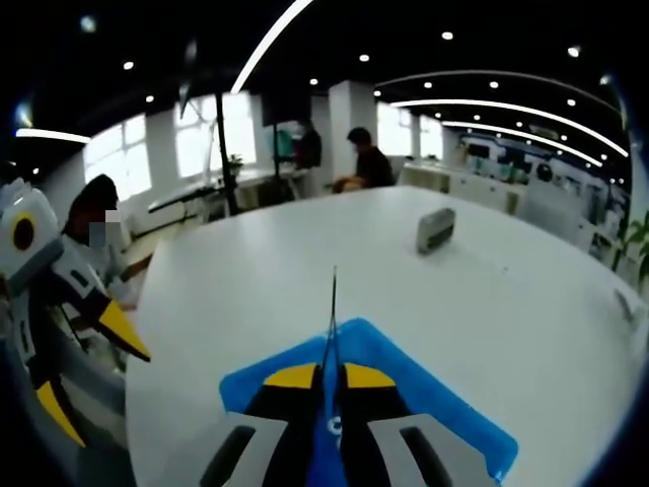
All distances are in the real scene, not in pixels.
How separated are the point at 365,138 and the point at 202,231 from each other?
5.832 feet

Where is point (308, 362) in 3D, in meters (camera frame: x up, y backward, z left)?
(-0.078, -0.149, 0.014)

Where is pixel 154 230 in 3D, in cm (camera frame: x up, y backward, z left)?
(56.1, -325.4, 344.1)

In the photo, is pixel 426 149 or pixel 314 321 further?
pixel 426 149

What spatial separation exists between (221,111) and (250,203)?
6.493ft

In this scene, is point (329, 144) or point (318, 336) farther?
point (329, 144)

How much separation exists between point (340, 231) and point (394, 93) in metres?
5.026

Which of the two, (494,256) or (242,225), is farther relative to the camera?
(242,225)

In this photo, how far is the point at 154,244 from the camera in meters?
2.685

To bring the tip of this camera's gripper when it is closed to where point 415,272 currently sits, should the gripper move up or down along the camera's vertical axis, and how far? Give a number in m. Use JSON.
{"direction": "up", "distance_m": 0.040}

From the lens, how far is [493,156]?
345.8 centimetres

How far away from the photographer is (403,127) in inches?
169.55

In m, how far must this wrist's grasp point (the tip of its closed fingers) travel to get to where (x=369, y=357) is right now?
0.049

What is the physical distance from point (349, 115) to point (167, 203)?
3.494 meters

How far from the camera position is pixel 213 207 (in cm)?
191.8

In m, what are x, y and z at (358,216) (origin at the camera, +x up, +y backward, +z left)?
(0.117, -0.585, -0.086)

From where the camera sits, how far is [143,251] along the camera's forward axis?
97.08 inches

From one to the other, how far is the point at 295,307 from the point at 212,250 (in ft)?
0.924

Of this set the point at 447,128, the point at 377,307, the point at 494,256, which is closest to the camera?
the point at 377,307

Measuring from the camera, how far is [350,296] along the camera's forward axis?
0.281m

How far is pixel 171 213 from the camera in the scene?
3.304 meters

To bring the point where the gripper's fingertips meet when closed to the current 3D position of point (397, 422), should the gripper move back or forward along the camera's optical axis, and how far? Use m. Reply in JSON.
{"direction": "back", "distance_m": 0.074}

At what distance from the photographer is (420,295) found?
0.895 feet

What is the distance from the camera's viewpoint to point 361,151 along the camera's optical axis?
1862 mm

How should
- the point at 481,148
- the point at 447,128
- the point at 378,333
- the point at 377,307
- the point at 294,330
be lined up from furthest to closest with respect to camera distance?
the point at 447,128
the point at 481,148
the point at 377,307
the point at 294,330
the point at 378,333

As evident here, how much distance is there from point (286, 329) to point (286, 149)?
6.007ft

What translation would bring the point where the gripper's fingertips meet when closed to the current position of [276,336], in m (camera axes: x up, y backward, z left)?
(-0.024, -0.098, 0.060)
